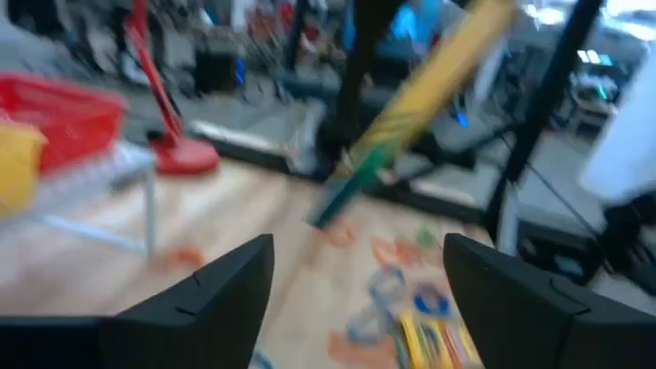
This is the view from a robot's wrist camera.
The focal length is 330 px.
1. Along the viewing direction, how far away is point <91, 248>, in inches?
16.9 inches
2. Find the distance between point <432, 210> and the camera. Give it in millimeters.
703 millimeters
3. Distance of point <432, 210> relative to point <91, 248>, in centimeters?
59.4 centimeters
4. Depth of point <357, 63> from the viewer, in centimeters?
56.5 centimeters
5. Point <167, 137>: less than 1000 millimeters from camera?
yes
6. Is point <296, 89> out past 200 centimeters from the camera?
no
